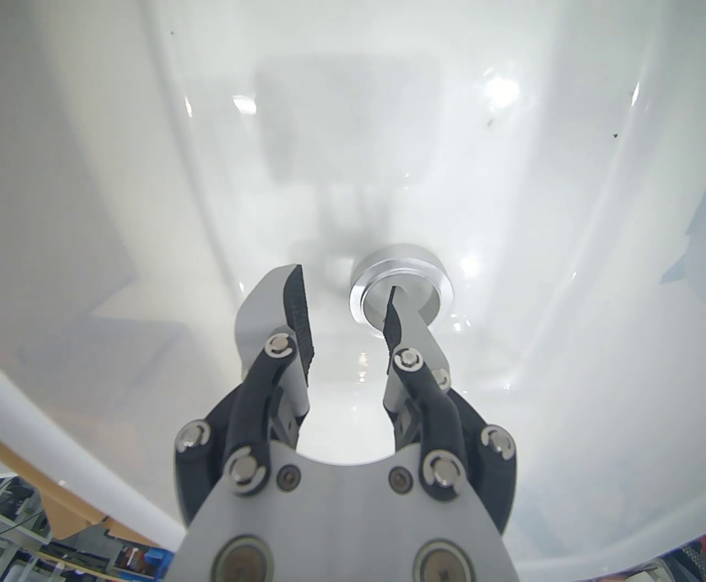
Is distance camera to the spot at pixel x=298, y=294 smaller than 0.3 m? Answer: Yep
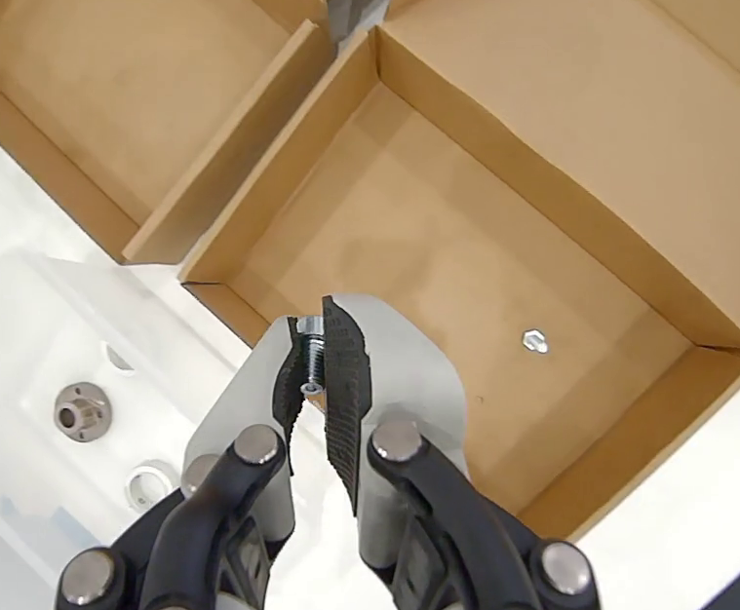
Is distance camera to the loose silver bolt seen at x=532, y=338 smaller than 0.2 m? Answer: Nope
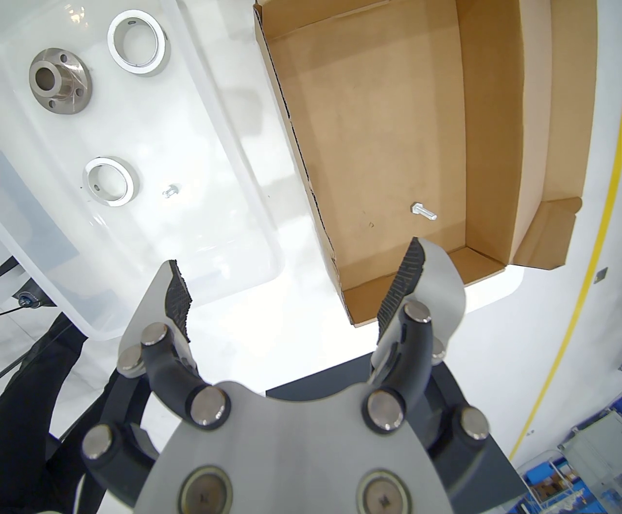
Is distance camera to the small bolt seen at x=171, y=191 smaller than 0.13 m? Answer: Nope
